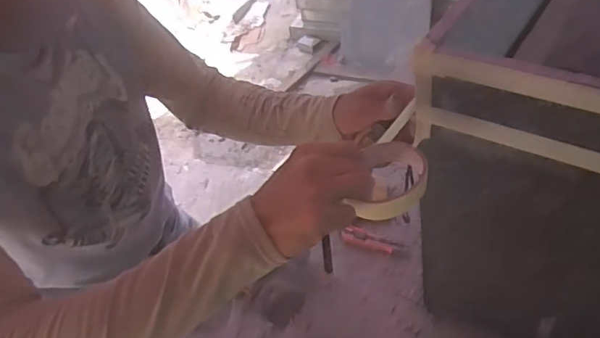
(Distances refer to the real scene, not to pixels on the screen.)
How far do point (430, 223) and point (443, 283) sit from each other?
4.80 inches

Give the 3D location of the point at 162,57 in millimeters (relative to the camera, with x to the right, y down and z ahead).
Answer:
(-183, -153, 766)

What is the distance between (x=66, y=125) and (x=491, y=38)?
0.538m

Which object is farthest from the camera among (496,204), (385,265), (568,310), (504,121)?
(385,265)

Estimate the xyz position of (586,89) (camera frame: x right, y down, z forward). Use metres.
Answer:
(0.256, -0.071, 0.418)

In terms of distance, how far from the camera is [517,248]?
0.585 metres

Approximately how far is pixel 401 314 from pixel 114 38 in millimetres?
591

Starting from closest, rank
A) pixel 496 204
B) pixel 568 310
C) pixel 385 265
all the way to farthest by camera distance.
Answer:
pixel 496 204 < pixel 568 310 < pixel 385 265

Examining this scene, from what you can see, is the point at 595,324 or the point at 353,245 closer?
the point at 595,324

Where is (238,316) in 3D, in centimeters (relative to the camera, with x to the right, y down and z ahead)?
(-10.1, 25.9, 89.7)

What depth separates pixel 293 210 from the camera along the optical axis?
43.9 centimetres

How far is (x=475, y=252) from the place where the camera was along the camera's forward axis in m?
0.628

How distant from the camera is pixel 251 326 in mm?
875

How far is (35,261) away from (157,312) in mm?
337

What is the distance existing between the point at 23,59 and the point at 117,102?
0.581ft

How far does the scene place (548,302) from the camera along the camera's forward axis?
0.628 m

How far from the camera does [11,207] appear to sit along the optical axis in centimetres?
64.4

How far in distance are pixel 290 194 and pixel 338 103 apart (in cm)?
24.0

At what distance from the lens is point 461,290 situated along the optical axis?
0.707 m

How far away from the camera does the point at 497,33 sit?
67.6cm

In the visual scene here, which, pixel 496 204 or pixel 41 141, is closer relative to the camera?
pixel 496 204

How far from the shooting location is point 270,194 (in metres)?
0.461

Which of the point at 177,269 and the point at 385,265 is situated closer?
the point at 177,269
